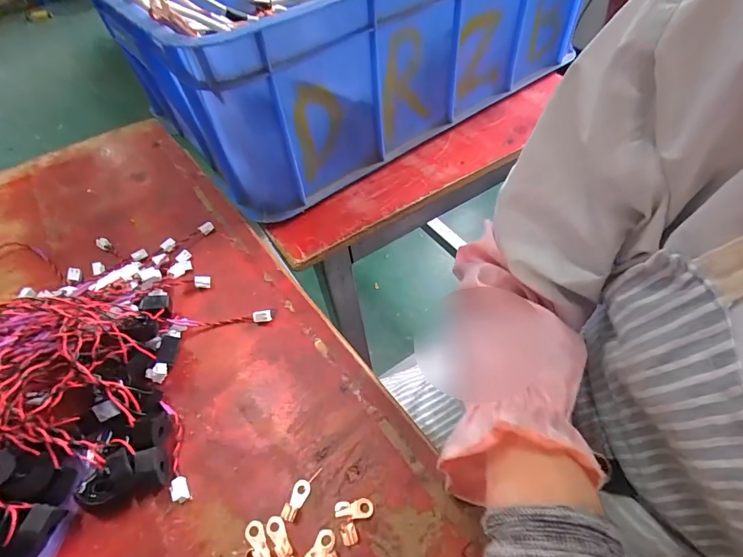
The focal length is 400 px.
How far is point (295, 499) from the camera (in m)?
0.273
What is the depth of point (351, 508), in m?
0.266
